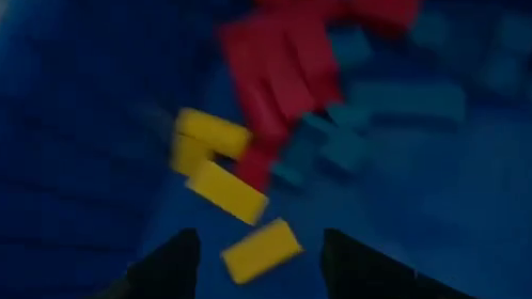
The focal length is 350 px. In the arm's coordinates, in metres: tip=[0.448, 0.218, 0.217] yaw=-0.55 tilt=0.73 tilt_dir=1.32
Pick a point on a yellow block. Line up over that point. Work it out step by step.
Yellow block: pixel (268, 248)
Where the gripper would land: (306, 281)
Error right in the image ≈ -0.028 m
Error up in the image ≈ 0.026 m
Image right, in the arm's axes = (cos(yaw), sin(yaw)) = (cos(-0.55), sin(-0.55)) = (0.853, -0.523)
Image up, in the arm's axes = (-sin(yaw), cos(yaw)) = (0.523, 0.853)
Move = error right × image right + error up × image up = -0.028 × (0.853, -0.523) + 0.026 × (0.523, 0.853) = (-0.010, 0.037) m
New position = tip + move = (0.448, 0.218) + (-0.010, 0.037) = (0.438, 0.255) m
Distance to move = √((-0.010)² + 0.037²) = 0.038 m
Already lined up (within 0.02 m)? 0.038 ≥ 0.02, so no
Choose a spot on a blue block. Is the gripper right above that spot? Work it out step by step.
Blue block: pixel (520, 27)
Where the gripper would land: (306, 281)
Error right in the image ≈ 0.186 m
Error up in the image ≈ 0.192 m
Image right, in the arm's axes = (cos(yaw), sin(yaw)) = (cos(-0.55), sin(-0.55)) = (0.853, -0.523)
Image up, in the arm's axes = (-sin(yaw), cos(yaw)) = (0.523, 0.853)
Move = error right × image right + error up × image up = 0.186 × (0.853, -0.523) + 0.192 × (0.523, 0.853) = (0.259, 0.066) m
New position = tip + move = (0.448, 0.218) + (0.259, 0.066) = (0.707, 0.284) m
Distance to move = √(0.259² + 0.066²) = 0.267 m
Lined up (within 0.02 m)? 0.267 ≥ 0.02, so no
